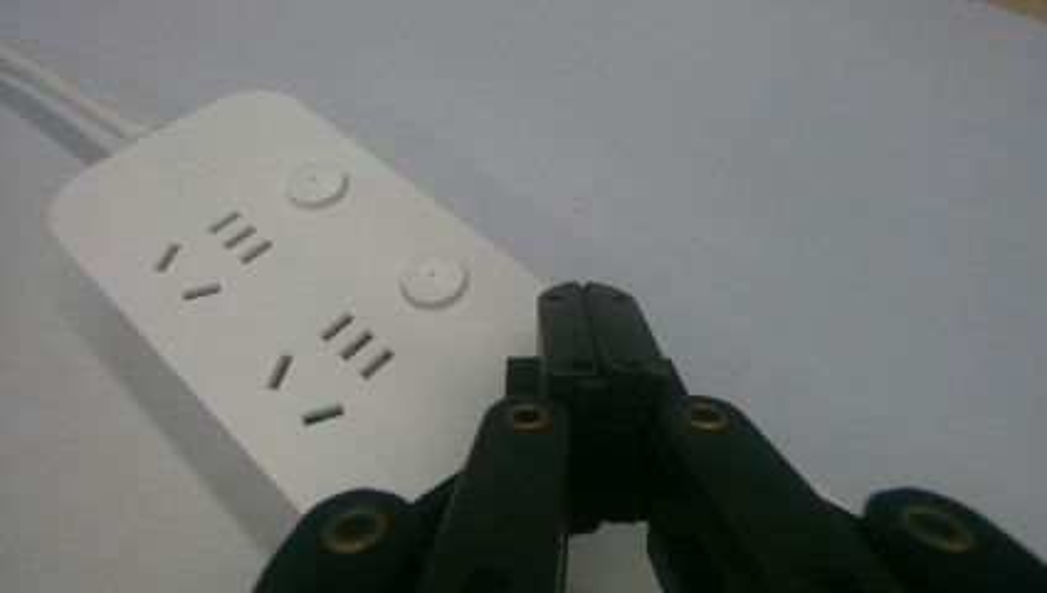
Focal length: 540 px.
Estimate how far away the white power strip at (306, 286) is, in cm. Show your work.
True span ~ 6.6 cm
Edge pixels: (194, 388), (416, 188)
Span in the image = sqrt((416 - 194)**2 + (388 - 188)**2) = 299 px
Depth = focal length * true span / span in the image = 540 * 6.6 / 299 = 11.9 cm
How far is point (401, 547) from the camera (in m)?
0.053
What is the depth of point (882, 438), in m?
0.139
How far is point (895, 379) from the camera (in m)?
0.149
